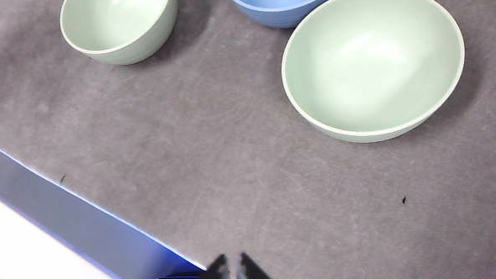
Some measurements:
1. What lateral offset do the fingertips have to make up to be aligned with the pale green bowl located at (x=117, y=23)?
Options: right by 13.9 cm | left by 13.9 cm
left by 13.9 cm
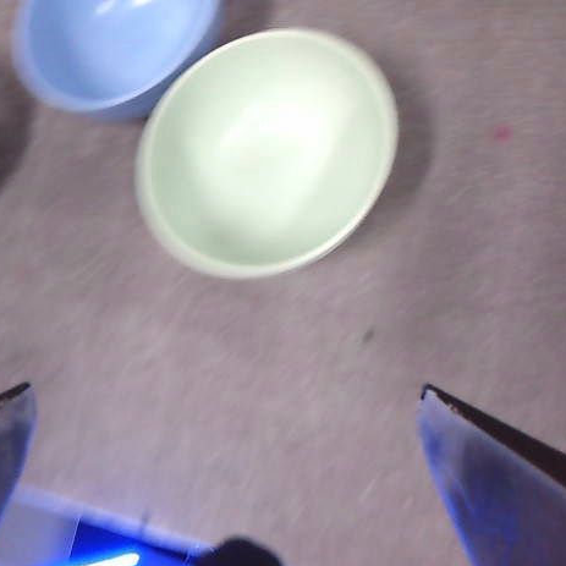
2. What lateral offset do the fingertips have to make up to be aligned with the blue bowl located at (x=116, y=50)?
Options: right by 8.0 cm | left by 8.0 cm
left by 8.0 cm
